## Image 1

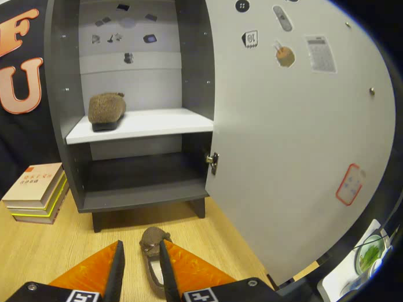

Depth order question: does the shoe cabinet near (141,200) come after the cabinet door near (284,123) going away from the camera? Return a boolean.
True

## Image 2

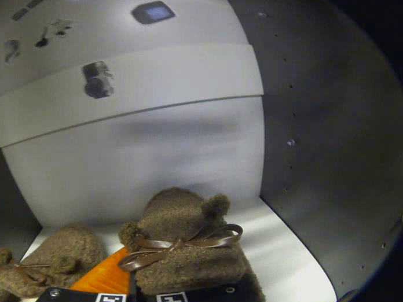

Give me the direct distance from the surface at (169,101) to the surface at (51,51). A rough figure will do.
The segment joining the surface at (169,101) and the surface at (51,51) has a length of 152 millimeters.

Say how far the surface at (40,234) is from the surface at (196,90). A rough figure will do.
The segment joining the surface at (40,234) and the surface at (196,90) has a length of 309 millimeters.

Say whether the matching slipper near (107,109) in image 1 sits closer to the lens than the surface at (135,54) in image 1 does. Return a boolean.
True

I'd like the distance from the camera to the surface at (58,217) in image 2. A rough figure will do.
The depth of the surface at (58,217) in image 2 is 191 millimeters.

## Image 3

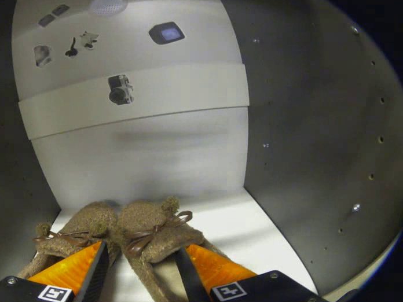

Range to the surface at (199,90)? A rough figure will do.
The surface at (199,90) lies at roughly 251 millimeters from the camera.

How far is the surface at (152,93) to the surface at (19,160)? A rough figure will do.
The straight-line distance between the surface at (152,93) and the surface at (19,160) is 216 millimeters.

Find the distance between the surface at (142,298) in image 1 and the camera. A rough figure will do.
The distance between the lens and the surface at (142,298) in image 1 is 267 millimeters.

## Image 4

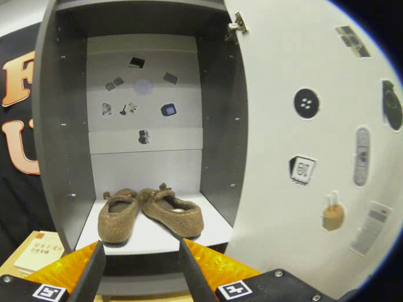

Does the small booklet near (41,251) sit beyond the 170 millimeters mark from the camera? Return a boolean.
True

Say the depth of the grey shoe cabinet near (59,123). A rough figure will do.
The distance from the camera to the grey shoe cabinet near (59,123) is 257 millimeters.

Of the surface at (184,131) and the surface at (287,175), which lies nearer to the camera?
Of the surface at (184,131) and the surface at (287,175), the shallower in depth is the surface at (287,175).

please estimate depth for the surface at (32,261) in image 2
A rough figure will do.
The z-distance from the camera to the surface at (32,261) in image 2 is 81 millimeters.

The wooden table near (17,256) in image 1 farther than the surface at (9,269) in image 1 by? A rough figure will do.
Taking the surface at (9,269) in image 1 as the reference, the wooden table near (17,256) in image 1 is farther away by 54 millimeters.

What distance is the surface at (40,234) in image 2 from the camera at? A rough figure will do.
The distance between the camera and the surface at (40,234) in image 2 comes out to 174 millimeters.

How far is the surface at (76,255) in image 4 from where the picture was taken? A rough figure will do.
The camera is separated from the surface at (76,255) in image 4 by 93 millimeters.

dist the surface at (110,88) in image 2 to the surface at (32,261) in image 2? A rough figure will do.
From the surface at (110,88) in image 2 to the surface at (32,261) in image 2 it is 204 millimeters.

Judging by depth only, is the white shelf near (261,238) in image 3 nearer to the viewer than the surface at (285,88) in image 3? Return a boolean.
False

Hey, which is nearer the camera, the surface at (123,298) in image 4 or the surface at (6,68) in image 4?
Checking the surface at (123,298) in image 4 against the surface at (6,68) in image 4, the one with less depth is the surface at (123,298) in image 4.

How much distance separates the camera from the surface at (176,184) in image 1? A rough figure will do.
The camera depth at the surface at (176,184) in image 1 is 518 millimeters.

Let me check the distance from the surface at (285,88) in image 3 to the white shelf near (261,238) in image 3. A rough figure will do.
As the crow flies, the surface at (285,88) in image 3 to the white shelf near (261,238) in image 3 is 199 millimeters.

